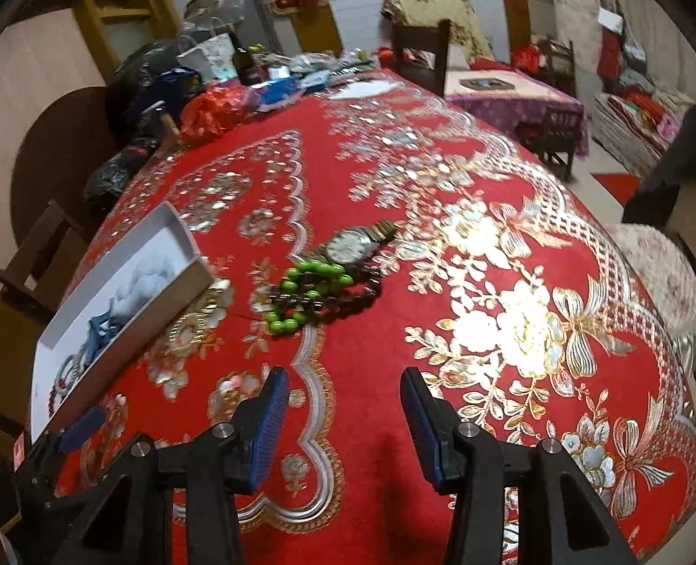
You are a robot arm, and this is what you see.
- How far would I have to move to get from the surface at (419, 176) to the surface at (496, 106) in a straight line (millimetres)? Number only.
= 1625
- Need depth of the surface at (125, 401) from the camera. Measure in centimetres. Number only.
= 19.2
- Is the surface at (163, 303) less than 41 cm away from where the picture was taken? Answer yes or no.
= yes
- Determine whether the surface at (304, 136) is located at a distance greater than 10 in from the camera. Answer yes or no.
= yes
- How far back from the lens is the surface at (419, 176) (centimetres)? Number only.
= 29.0
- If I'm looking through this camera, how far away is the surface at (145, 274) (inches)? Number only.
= 8.9
